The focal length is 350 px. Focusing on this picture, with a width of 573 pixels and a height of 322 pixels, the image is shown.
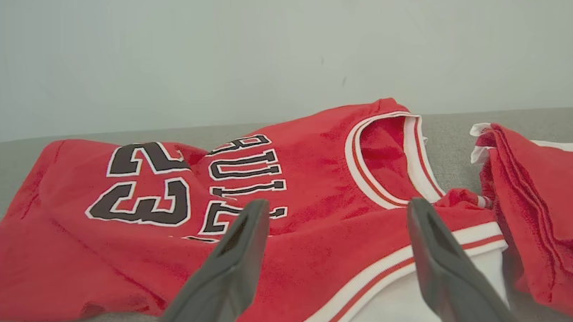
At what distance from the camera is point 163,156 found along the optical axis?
30.5 cm

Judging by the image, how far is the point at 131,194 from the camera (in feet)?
0.975

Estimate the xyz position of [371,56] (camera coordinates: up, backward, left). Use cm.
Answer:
(16.6, -54.4, -13.5)

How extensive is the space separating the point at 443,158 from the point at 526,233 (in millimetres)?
145

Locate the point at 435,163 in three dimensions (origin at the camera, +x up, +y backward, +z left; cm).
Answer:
(-0.2, -30.5, -13.8)

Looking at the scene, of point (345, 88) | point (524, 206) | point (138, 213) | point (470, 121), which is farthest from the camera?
point (345, 88)

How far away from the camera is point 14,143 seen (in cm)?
56.4

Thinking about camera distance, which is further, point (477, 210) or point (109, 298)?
point (109, 298)

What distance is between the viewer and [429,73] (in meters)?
0.532

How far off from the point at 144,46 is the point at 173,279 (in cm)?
51.1

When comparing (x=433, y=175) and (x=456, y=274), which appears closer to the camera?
(x=456, y=274)

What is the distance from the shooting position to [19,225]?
31.9 cm

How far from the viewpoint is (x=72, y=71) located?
69.3cm

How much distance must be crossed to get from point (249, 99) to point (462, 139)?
39.3 cm

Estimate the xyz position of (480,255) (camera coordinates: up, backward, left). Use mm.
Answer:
(-56, -186, -113)

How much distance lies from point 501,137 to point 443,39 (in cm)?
33.8

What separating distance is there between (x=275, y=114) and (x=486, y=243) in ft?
1.608

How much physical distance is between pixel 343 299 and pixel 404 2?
45.2 cm

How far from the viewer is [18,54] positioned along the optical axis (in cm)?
70.0

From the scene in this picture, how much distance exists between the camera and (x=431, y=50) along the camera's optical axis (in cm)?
51.4

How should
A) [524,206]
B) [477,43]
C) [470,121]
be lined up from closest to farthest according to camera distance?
[524,206] < [470,121] < [477,43]

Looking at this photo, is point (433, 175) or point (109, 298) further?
point (433, 175)

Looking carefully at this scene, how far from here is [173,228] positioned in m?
0.267
